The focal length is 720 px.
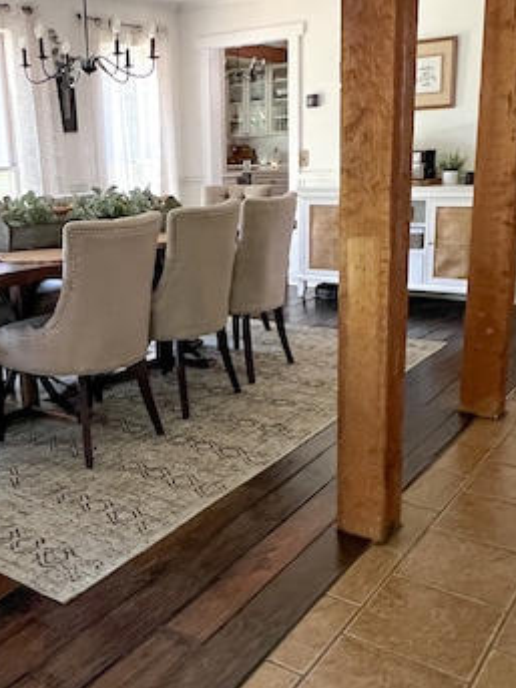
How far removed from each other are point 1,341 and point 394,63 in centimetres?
182

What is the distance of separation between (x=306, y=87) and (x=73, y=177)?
2.12m

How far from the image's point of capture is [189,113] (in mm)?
6903

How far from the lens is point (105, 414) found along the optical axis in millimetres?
3374

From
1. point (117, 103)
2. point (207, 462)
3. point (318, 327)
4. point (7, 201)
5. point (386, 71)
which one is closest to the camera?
point (386, 71)

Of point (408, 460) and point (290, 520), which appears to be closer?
point (290, 520)

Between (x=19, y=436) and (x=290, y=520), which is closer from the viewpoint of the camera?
(x=290, y=520)

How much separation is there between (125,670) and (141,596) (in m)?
0.29

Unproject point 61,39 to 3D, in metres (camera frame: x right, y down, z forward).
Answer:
(-1.57, -2.41, 5.51)

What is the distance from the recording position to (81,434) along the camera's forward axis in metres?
3.01

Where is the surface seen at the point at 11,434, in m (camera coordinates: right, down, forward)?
(-1.11, 0.40, 3.10)

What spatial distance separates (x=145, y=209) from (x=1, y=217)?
69 cm

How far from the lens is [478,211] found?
322 centimetres

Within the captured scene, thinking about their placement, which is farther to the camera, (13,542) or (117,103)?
(117,103)

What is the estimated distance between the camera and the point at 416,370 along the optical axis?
4.03 metres

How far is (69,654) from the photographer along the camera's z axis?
1.73 meters

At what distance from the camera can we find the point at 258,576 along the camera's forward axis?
208 centimetres

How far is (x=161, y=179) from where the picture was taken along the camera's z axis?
22.2 ft

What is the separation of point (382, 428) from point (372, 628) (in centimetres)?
56

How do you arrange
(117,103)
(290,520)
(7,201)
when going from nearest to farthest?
(290,520)
(7,201)
(117,103)

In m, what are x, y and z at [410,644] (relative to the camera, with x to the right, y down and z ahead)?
(0.36, 0.74, 1.83)

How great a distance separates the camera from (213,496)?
2534 millimetres

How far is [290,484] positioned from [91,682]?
1140mm
